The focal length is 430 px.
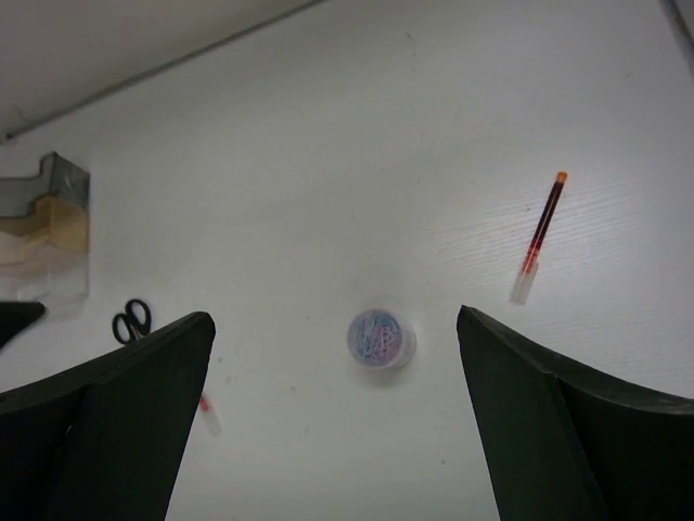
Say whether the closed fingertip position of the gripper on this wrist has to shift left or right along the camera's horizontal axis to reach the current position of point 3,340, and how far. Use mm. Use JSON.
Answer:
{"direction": "left", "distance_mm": 254}

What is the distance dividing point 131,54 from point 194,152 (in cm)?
23.7

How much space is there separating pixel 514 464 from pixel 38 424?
0.315ft

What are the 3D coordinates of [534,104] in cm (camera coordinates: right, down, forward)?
(20.5, -17.6, 47.1)

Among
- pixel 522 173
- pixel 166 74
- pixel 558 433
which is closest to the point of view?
pixel 558 433

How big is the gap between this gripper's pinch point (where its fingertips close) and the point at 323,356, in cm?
34.6

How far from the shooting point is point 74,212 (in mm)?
659

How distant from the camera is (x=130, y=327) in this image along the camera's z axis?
0.589 m

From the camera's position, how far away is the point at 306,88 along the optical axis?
23.29 inches

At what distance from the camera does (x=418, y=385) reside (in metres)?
0.440

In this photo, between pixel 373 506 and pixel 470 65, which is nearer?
pixel 373 506

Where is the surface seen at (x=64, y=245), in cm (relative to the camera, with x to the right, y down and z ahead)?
(-41.9, -2.6, 62.5)

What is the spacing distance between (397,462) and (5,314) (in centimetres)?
36.2

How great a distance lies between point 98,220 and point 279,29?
410mm

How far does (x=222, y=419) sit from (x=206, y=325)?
41.4 centimetres

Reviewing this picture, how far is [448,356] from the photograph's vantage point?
17.19 inches

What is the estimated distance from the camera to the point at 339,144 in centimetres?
54.9

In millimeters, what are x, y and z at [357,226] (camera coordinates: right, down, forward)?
(10, -44, 510)

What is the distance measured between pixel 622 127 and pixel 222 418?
0.544 m

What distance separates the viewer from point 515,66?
490mm

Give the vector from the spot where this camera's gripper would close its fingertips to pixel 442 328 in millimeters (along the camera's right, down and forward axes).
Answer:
(103, 48, 297)

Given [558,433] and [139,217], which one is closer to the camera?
[558,433]

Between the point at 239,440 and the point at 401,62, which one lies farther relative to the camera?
the point at 401,62

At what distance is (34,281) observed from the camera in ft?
2.258

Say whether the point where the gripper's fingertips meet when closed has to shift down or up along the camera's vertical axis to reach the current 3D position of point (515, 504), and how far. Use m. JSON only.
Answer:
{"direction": "down", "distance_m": 0.037}

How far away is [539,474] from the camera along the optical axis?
8.6 centimetres

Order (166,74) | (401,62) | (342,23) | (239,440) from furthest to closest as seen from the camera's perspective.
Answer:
(166,74) > (342,23) > (401,62) > (239,440)
